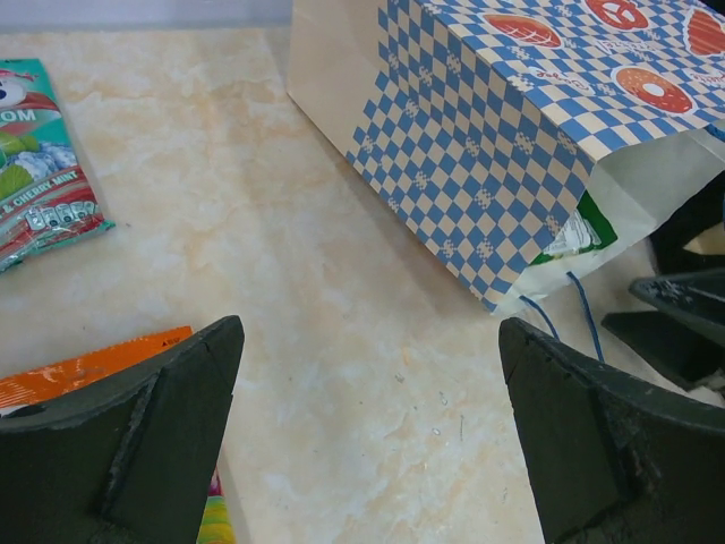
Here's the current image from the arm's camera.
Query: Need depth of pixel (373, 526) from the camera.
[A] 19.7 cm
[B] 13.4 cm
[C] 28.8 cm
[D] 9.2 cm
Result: [C] 28.8 cm
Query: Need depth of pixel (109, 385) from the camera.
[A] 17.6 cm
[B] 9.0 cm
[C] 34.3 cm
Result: [B] 9.0 cm
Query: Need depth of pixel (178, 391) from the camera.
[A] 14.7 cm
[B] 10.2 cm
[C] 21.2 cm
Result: [B] 10.2 cm
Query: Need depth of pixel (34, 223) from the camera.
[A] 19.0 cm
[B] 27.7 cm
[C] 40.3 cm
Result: [B] 27.7 cm
